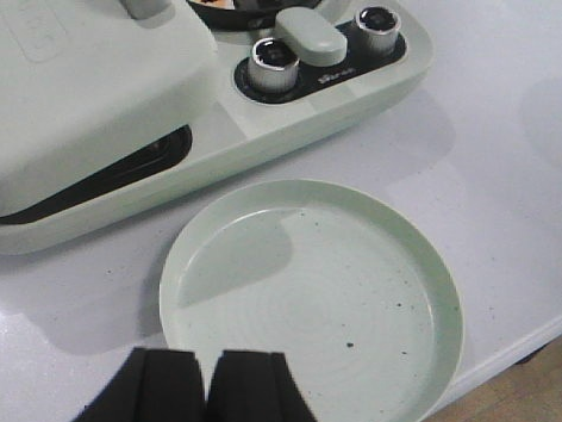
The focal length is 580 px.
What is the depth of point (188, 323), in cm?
36.2
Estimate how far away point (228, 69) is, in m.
0.40
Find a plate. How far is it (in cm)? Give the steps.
Location: (310, 271)
Edges: (181, 232), (453, 373)
Span in pixels = √((453 − 181)² + (373 − 232)²) = 306 px
Physical span ≈ 18.4 cm
Depth = focal length × physical span ÷ span in pixels = 580 × 18.4 ÷ 306 = 34.9 cm
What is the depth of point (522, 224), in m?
0.42
